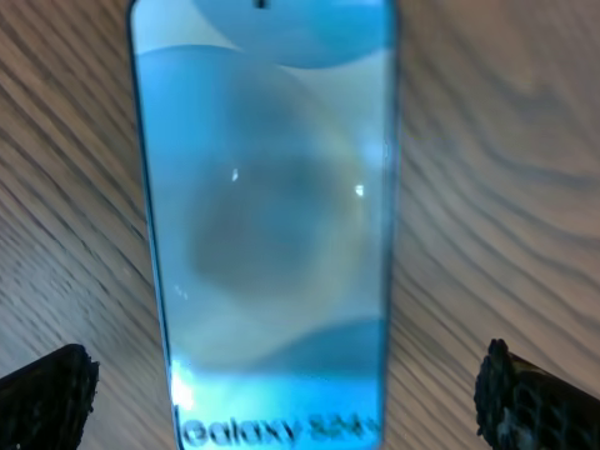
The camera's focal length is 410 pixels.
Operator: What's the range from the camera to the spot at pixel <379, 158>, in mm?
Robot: 125
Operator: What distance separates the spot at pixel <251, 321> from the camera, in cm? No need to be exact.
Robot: 14
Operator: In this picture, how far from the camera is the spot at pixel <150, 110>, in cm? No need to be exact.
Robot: 12
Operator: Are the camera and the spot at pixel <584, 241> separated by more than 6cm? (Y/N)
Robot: Y
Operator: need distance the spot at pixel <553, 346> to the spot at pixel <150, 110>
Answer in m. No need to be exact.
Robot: 0.17
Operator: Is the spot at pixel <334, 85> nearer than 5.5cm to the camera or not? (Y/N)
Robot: N
